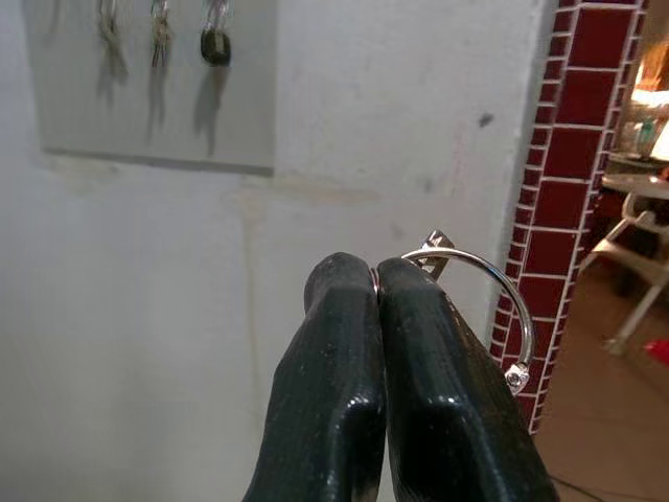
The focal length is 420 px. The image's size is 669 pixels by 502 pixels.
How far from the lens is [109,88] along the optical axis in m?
0.505

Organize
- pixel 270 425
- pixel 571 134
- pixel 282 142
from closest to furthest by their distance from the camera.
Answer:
pixel 270 425
pixel 571 134
pixel 282 142

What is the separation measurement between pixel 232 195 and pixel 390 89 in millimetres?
226

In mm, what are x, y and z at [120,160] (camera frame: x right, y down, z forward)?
(-263, -109, 536)

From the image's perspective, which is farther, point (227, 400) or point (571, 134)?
point (227, 400)

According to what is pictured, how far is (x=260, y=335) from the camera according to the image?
59.0 centimetres

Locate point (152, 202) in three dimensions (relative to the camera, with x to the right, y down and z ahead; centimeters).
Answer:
(-22.9, -5.7, 54.9)

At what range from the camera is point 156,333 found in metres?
0.616

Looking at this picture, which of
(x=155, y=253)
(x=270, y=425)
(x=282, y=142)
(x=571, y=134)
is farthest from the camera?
(x=155, y=253)

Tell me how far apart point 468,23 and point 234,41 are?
25.1cm

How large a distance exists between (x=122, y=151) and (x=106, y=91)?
2.79 inches

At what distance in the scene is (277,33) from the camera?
1.503ft

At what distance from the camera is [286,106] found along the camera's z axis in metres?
0.483

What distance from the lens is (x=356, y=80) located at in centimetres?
46.7

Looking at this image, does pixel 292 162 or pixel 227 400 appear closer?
pixel 292 162

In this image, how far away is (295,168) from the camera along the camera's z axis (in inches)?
19.96

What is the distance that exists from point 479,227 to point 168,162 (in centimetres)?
38.5

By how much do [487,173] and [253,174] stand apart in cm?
27.4

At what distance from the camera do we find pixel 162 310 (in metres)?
0.602

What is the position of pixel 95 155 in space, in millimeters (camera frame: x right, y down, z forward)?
(-297, -116, 540)

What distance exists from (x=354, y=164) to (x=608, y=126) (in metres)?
0.262

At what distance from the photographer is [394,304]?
0.246 ft
